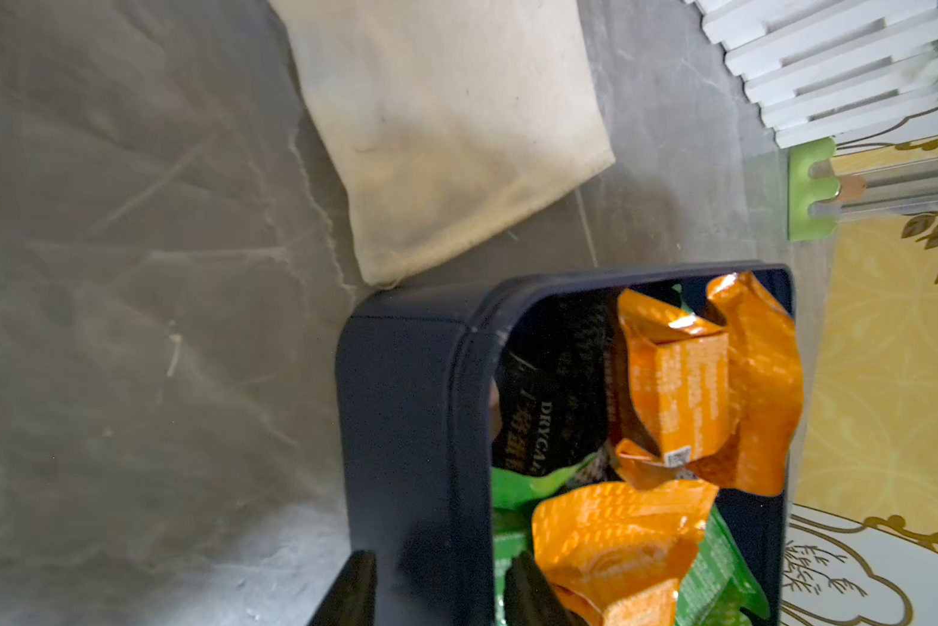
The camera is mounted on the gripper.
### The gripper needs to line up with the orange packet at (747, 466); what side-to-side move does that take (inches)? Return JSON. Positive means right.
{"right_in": 3.8}

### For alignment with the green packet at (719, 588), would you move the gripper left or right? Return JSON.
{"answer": "right"}

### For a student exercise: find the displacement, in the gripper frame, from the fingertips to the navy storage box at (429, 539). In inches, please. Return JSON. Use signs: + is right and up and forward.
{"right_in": 0.0, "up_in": 0.8, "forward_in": -0.2}

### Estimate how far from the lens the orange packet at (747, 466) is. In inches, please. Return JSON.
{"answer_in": 4.8}

